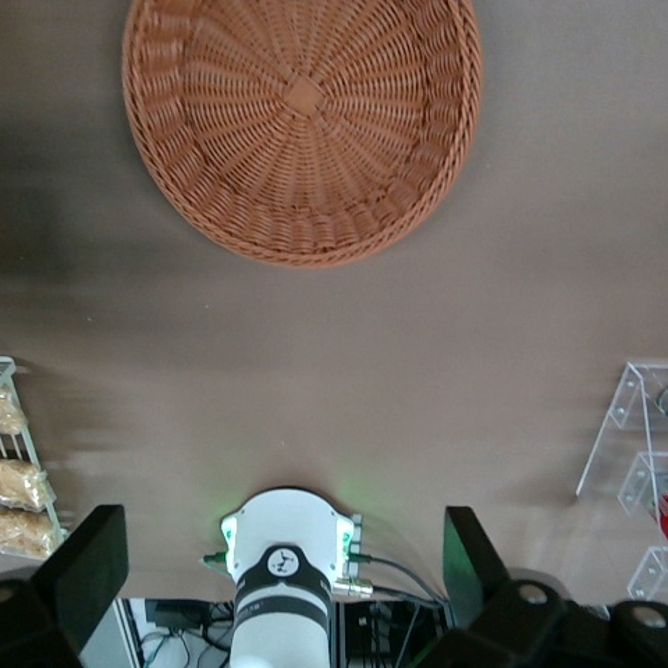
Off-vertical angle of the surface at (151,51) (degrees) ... 39
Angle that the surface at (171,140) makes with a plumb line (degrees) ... 36
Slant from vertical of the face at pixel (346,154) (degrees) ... 87
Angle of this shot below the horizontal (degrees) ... 60
